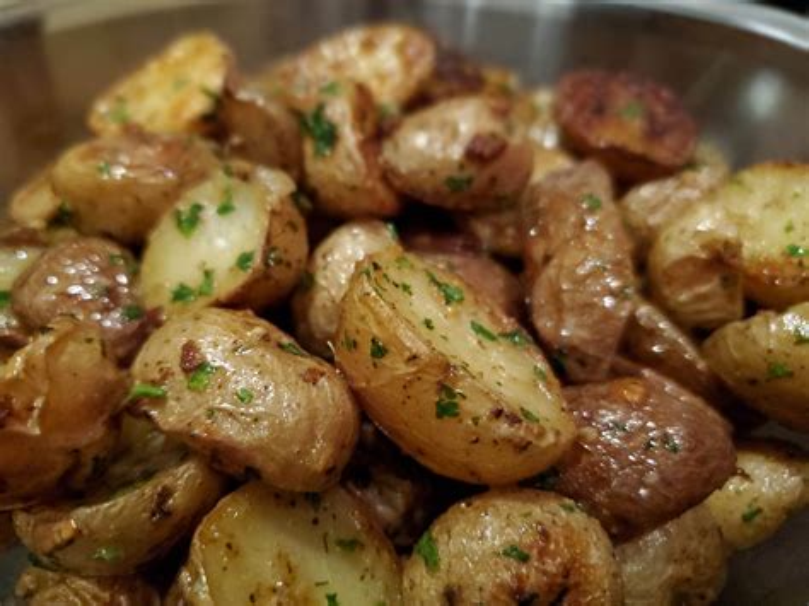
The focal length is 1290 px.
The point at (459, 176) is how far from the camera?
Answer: Estimated at 0.262 m.
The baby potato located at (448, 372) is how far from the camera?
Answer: Estimated at 0.220 m.
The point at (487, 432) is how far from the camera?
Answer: Estimated at 0.219 m.
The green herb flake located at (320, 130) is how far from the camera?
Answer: Estimated at 0.273 m.
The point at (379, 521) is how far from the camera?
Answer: Estimated at 0.234 m.
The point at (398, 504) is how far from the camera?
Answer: Estimated at 0.235 m.
